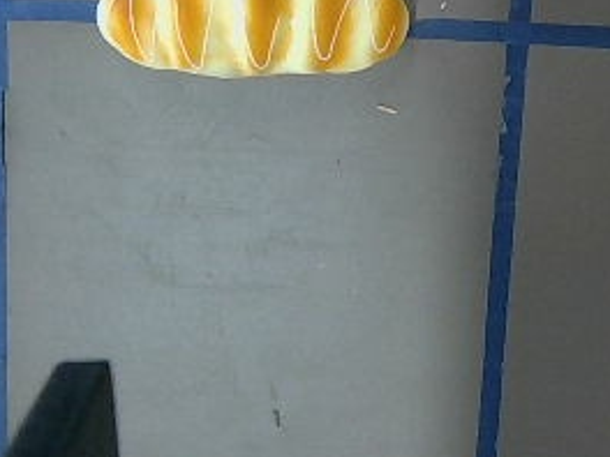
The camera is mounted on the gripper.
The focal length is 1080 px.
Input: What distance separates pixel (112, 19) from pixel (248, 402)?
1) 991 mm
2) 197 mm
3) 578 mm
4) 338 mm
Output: 2)
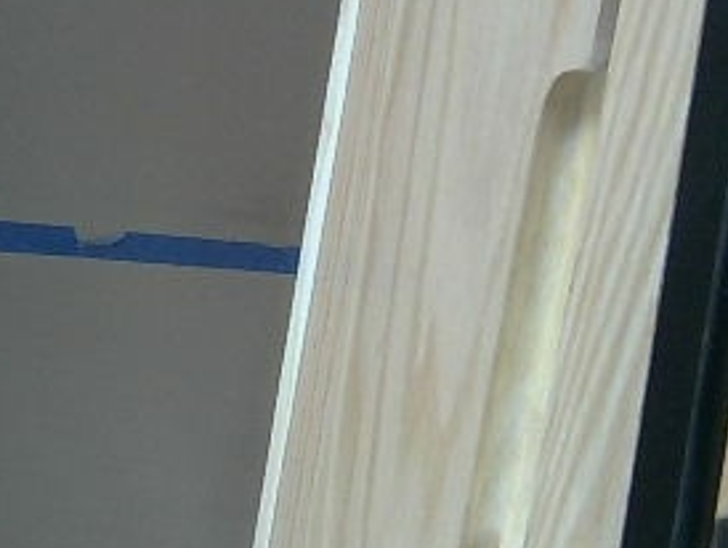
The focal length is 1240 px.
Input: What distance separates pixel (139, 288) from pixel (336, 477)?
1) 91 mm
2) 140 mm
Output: 1)
